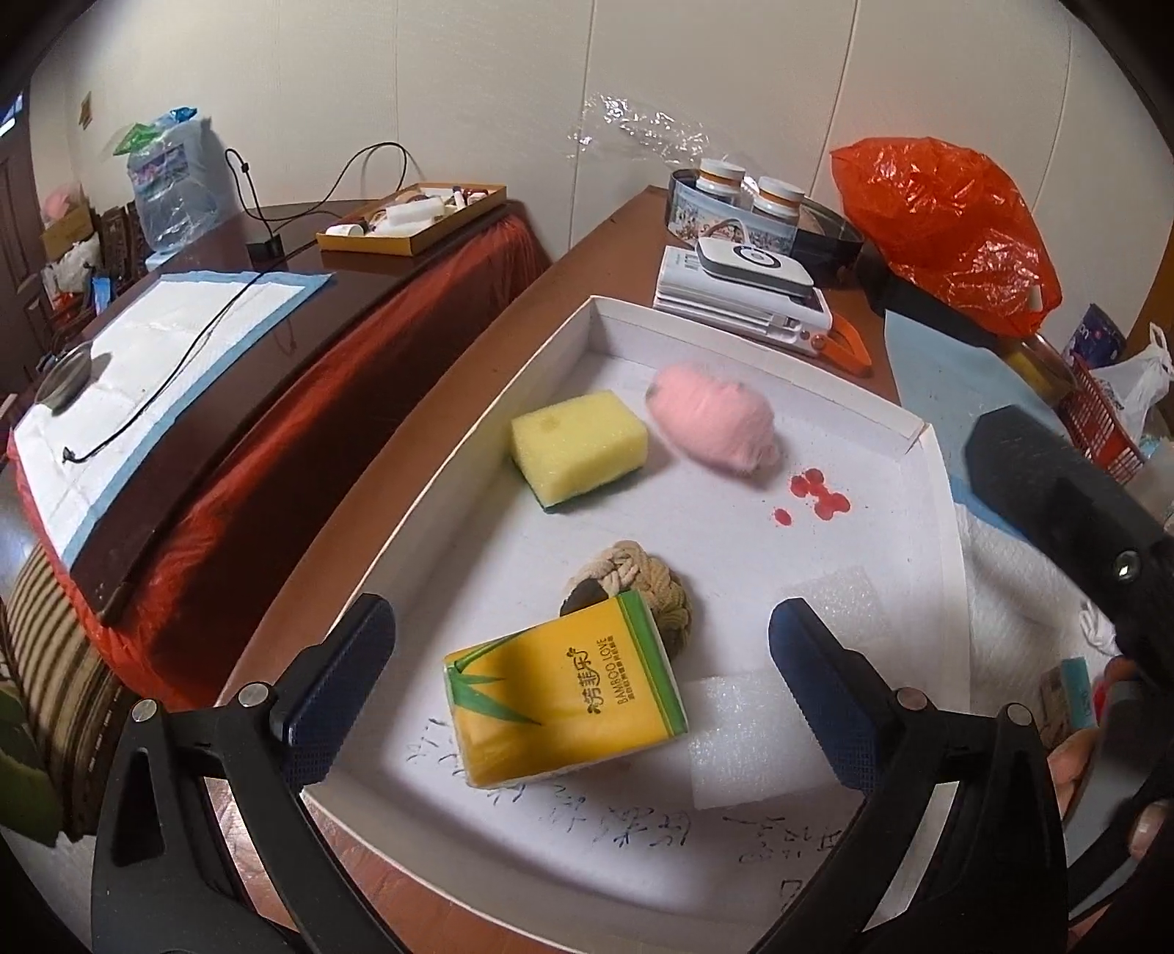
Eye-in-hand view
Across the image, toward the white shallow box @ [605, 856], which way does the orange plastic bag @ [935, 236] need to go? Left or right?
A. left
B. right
A
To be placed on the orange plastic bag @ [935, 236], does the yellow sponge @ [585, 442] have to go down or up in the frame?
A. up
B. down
A
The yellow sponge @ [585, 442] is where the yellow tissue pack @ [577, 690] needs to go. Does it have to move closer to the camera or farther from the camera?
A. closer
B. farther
B
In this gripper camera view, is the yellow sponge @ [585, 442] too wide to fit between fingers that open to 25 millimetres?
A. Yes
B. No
A
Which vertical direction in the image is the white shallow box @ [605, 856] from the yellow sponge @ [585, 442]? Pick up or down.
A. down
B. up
A
